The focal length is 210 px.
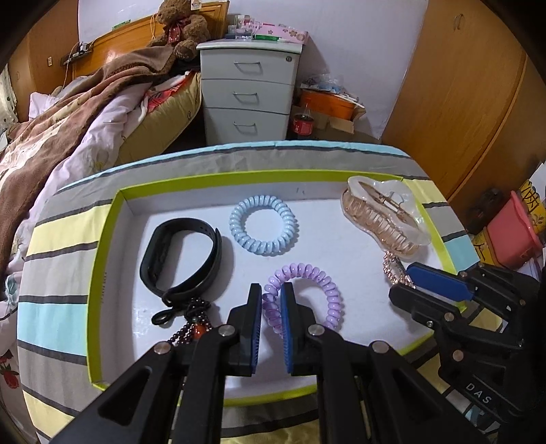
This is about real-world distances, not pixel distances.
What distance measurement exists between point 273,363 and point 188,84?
0.943 metres

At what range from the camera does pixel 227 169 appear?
205 millimetres

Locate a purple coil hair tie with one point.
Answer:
(307, 294)

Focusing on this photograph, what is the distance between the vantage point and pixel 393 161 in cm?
26.2

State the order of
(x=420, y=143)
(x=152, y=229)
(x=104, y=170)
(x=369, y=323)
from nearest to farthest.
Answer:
1. (x=369, y=323)
2. (x=152, y=229)
3. (x=104, y=170)
4. (x=420, y=143)

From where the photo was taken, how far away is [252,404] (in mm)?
77

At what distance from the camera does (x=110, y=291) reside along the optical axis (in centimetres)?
11.3

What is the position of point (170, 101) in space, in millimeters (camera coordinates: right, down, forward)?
(-365, -489, 594)

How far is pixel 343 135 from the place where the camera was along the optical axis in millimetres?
1001

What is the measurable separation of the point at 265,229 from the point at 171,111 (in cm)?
71.8

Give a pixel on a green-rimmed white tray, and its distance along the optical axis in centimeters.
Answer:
[113,222], 12.9 centimeters

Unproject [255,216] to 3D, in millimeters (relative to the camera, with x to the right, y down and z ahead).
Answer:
(-12, -16, 174)

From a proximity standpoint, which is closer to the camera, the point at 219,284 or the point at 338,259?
the point at 219,284

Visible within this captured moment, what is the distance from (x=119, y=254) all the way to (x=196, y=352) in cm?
11.8

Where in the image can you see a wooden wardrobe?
[461, 85]

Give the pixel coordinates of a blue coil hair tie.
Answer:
(263, 230)

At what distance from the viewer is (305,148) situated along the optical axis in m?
0.242

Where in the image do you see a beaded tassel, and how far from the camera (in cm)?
[191,330], 10.9 cm

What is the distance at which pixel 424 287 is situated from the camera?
12.6 cm

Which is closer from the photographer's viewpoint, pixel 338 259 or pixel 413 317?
pixel 413 317

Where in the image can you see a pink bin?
(512, 232)

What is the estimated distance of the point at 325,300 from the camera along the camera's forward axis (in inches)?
5.55

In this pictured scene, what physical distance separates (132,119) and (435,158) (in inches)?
42.62
